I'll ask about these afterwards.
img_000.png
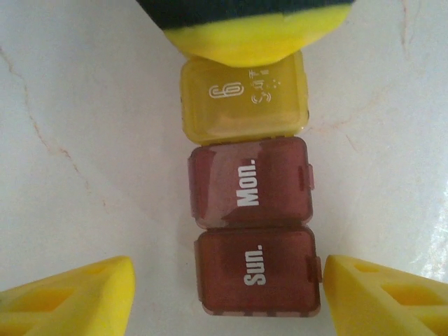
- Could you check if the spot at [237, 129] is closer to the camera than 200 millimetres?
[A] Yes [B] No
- [A]
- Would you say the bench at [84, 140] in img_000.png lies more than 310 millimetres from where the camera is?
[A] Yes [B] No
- [B]
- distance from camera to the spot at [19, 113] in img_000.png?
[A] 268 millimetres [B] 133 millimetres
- [B]
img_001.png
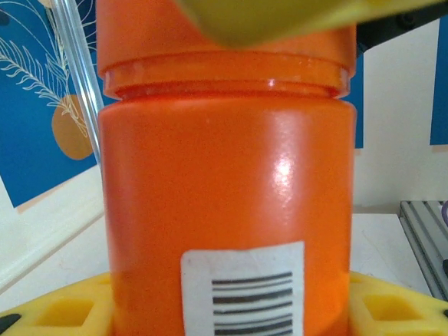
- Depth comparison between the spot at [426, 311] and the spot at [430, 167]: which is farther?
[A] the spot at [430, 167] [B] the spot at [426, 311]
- [A]
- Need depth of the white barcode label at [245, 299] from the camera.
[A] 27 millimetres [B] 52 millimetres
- [B]
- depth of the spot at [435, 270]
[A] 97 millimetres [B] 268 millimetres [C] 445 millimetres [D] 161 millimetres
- [C]
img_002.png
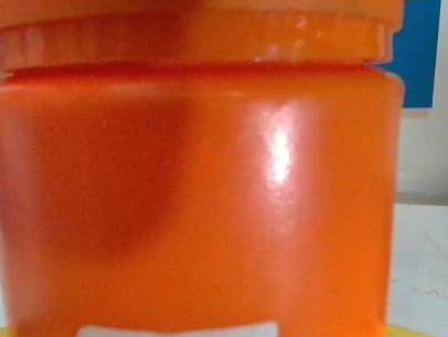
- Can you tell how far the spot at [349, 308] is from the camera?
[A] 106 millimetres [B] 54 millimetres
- [B]
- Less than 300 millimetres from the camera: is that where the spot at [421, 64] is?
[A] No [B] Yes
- [A]
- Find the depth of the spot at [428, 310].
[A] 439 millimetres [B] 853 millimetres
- [A]
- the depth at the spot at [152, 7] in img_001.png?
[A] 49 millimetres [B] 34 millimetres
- [A]
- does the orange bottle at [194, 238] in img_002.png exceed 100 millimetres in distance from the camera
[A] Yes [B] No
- [B]
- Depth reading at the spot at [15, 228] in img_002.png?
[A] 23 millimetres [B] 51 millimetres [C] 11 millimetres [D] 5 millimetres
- [B]
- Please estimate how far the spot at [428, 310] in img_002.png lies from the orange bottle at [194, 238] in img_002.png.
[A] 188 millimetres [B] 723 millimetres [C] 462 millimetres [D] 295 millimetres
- [C]
